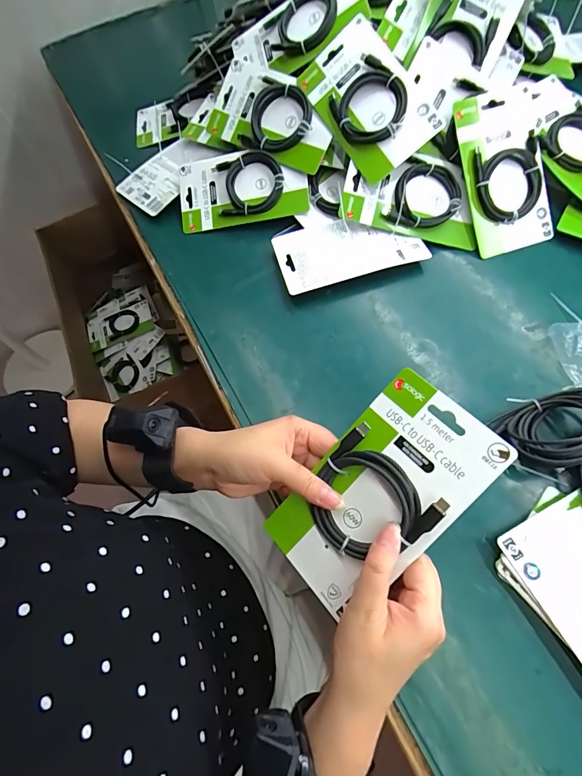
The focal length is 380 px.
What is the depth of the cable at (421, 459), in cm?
28.5
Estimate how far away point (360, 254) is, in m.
0.469
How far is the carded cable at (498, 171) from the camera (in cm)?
45.5
